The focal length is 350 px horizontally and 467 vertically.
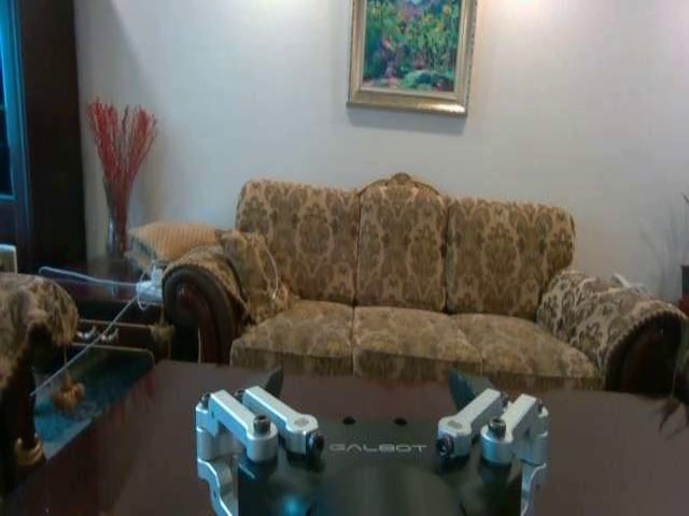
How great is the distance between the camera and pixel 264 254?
181.1 cm

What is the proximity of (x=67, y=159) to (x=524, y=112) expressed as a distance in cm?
297.7

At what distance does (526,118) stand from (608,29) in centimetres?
63.6

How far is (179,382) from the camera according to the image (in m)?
1.002

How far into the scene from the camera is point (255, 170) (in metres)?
2.348

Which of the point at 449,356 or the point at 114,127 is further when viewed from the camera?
the point at 114,127

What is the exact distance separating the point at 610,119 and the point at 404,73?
1.367 meters

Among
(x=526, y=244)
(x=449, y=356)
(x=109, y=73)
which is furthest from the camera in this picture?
(x=109, y=73)

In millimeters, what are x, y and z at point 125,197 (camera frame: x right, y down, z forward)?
(-1436, -304, 2243)

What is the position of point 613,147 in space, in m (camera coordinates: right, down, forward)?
(1.738, -0.554, 2.281)

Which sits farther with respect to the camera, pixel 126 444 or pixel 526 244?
pixel 526 244

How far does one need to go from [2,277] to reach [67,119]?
1.575m

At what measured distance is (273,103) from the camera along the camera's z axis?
230.8 centimetres

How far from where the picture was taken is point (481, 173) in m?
2.322

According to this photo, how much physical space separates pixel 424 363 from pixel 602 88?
6.301 feet

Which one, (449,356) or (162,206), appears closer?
(449,356)

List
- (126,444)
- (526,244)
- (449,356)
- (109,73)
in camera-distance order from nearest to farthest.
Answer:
(126,444) → (449,356) → (526,244) → (109,73)

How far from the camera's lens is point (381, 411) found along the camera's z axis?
920 mm

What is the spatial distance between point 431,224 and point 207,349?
1.319 m

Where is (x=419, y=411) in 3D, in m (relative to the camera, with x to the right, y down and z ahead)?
(0.187, 0.299, 0.922)

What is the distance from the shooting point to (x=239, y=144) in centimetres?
233.6

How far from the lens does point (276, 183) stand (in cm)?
211.4

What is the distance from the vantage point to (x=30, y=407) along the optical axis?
1062 millimetres
